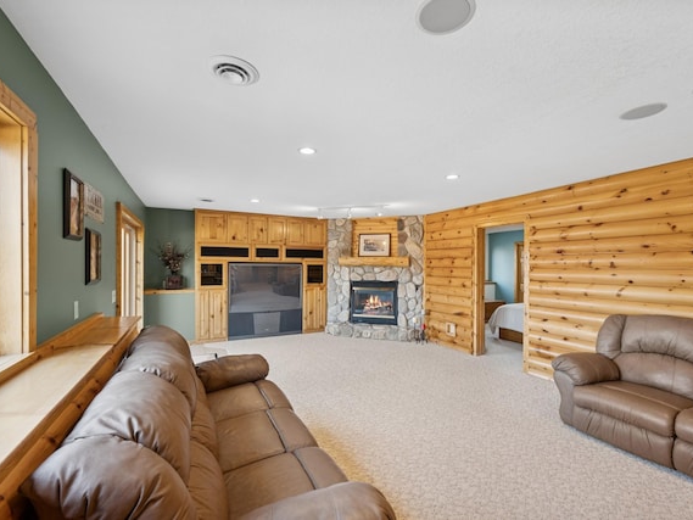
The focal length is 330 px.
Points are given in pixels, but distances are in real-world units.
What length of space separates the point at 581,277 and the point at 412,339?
302 cm

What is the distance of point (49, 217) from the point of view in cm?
171

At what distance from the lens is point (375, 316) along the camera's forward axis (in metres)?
6.36

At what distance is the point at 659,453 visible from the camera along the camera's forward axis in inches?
86.3

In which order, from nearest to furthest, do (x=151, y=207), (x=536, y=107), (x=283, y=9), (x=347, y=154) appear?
(x=283, y=9) < (x=536, y=107) < (x=347, y=154) < (x=151, y=207)

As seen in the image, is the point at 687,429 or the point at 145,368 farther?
the point at 687,429

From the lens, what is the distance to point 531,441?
101 inches

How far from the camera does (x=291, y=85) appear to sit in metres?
1.76

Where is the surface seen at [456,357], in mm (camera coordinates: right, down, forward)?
(1684, 1492, 4933)

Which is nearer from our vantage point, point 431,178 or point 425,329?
point 431,178

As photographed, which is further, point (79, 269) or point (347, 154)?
point (347, 154)

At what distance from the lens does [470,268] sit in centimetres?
513

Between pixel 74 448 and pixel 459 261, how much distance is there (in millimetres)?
5190

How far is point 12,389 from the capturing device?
1.19 m

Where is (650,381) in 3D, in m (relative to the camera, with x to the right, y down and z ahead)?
(2.53, 1.01, 2.63)

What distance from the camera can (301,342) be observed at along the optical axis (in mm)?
5744

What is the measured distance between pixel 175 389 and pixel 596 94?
2654mm

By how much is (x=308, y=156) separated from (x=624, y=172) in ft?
10.5

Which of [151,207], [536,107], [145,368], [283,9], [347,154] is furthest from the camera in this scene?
[151,207]

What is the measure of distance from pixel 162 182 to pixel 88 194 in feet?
5.56

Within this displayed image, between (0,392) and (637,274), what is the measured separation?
4583 millimetres

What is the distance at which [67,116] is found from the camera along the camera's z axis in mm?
1968

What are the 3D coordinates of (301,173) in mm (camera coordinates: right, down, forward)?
(-468, -908, 3435)
